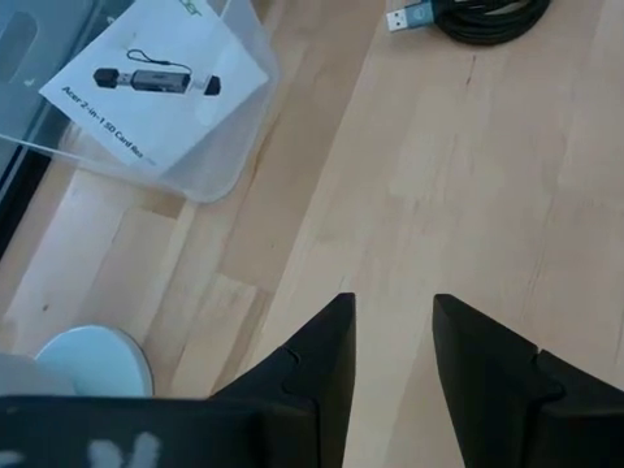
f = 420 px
<question>Which one is more distant from the lens: the spot at (549, 313) or the white printed card at (137, 89)?</question>
<answer>the white printed card at (137, 89)</answer>
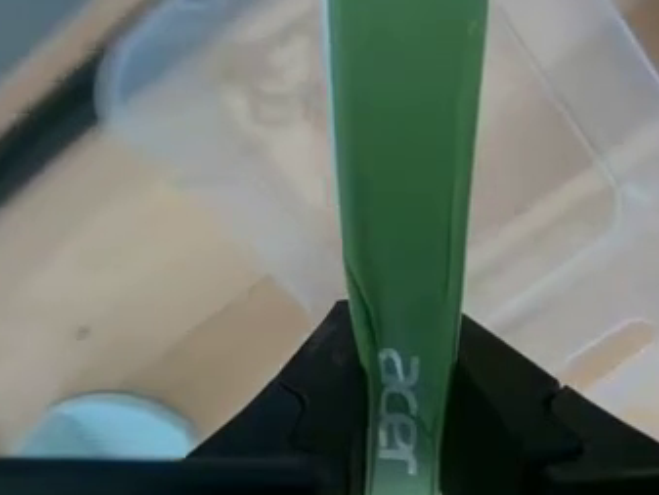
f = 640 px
<question>Which one is more distant from the lens: the spot at (120, 450) or the green-edged packet at (407, 175)?</question>
<answer>the spot at (120, 450)</answer>
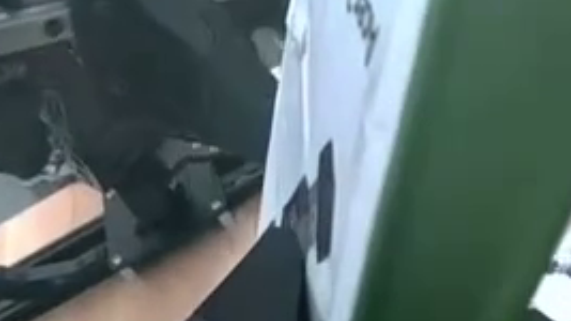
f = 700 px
<question>Which one is more distant from the lens: the spot at (240, 174) or the spot at (129, 88)?</question>
<answer>the spot at (240, 174)</answer>
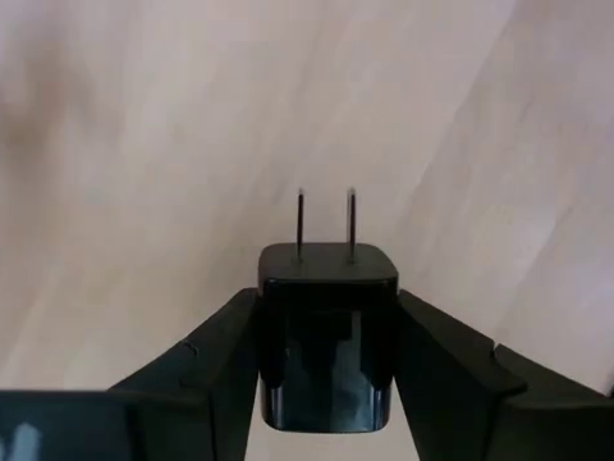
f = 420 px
<question>Which one is more distant from the lens: the small black block at (326, 336) or the spot at (237, 277)?</question>
<answer>the spot at (237, 277)</answer>
